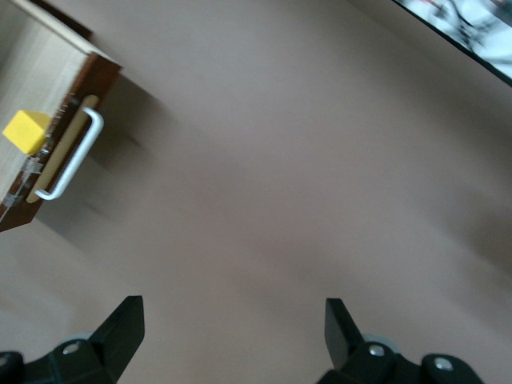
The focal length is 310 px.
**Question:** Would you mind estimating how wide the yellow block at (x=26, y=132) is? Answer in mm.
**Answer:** 56

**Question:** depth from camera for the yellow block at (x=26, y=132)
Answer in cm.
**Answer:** 46.0

